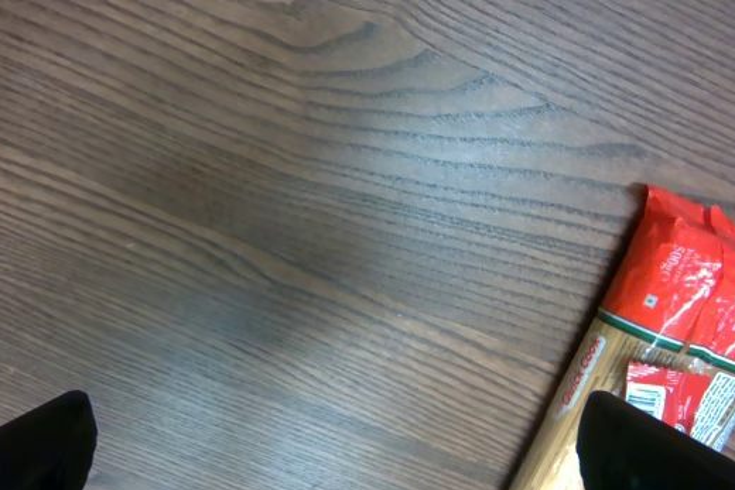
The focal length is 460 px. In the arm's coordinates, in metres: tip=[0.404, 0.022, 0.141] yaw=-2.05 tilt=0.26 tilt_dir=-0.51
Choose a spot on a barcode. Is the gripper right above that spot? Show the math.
Barcode: at (646, 396)
Where the gripper would land: (326, 265)
Gap right in the image ≈ 0.151 m
Gap up in the image ≈ -0.052 m
Image right, in the arm's axes = (cos(yaw), sin(yaw)) = (cos(-2.05), sin(-2.05)) = (-0.461, -0.887)
Image up, in the arm's axes = (-sin(yaw), cos(yaw)) = (0.887, -0.461)
Move = gap right · image right + gap up · image up = 0.151 · (-0.461, -0.887) + (-0.052) · (0.887, -0.461) = (-0.116, -0.110) m
Target = tip + move = (0.404, 0.022) + (-0.116, -0.110) = (0.288, -0.088) m
Distance to move = √((-0.116)² + (-0.110)²) = 0.160 m
Lined up (within 0.02 m)? 0.160 ≥ 0.02, so no
